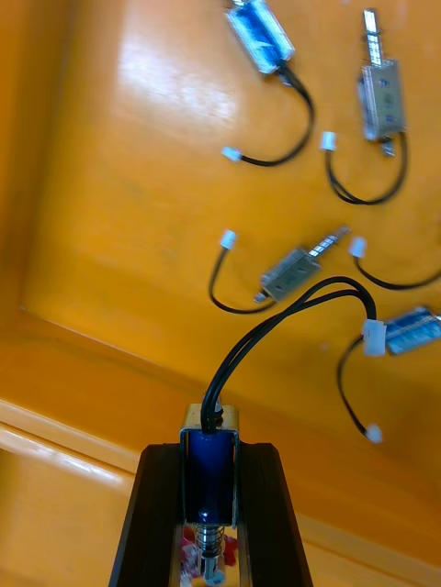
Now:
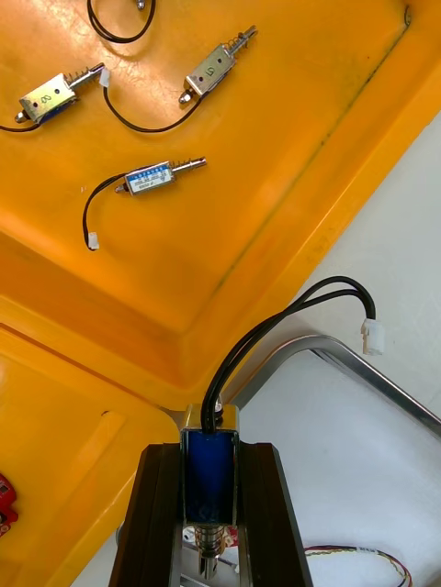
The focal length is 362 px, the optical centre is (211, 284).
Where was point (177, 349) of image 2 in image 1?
out of view
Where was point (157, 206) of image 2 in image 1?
[412, 351]
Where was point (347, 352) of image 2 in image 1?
out of view
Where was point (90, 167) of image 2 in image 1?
[331, 324]
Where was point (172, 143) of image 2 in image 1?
[428, 283]
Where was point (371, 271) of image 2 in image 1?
out of view
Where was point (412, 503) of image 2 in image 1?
out of view
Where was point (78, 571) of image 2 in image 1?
out of view
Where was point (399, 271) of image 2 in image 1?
out of view
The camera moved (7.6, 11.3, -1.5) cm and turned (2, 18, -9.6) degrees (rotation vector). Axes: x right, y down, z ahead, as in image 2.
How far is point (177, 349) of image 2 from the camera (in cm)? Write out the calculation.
Match in image 1: out of view, so can't triangulate
Depth by eye ≈ 25.6 cm
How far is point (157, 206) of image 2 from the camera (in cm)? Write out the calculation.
Match in image 1: (412, 351)
Lens distortion: small
With the camera's turn undone = (412, 351) rotated by (-2, -18, 9.6) degrees = (270, 377)
Parallax in y = 377 - 206 = 171 px
Pixels from centre = 377 - 284 = 93 px
Depth = (focal length * move down - pixels from centre * move ahead) / parallax = (362 * 11.3 - 93 * (-1.5)) / 171 = (4090.6 - (-139.5)) / 171 = 4230.1 / 171 = 24.7 cm
